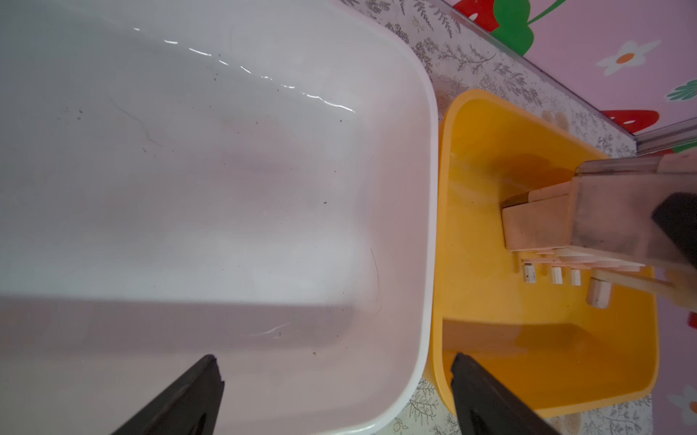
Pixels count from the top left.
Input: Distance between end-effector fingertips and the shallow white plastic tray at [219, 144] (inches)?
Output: roughly 6.7 in
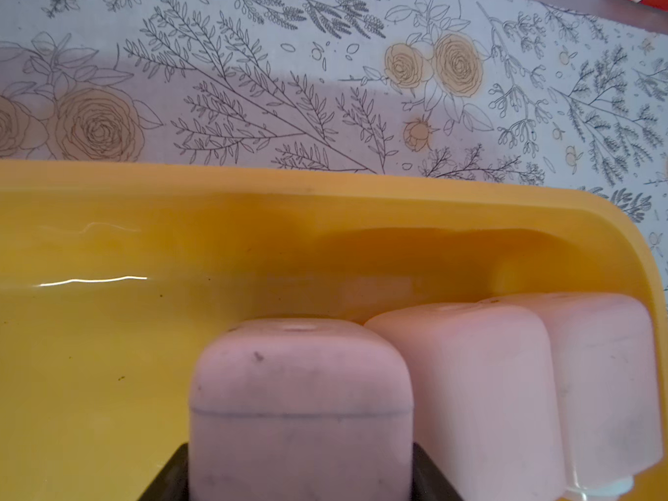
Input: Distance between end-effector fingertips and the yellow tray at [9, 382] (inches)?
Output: roughly 5.0 in
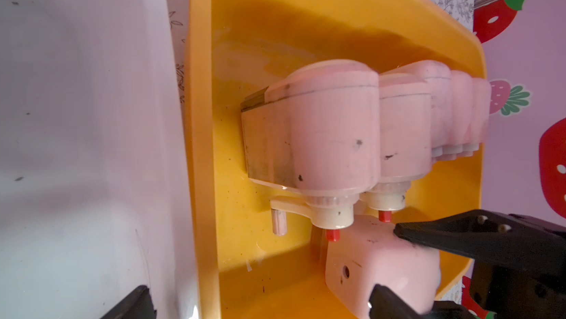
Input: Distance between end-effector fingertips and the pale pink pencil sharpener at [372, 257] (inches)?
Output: roughly 4.1 in
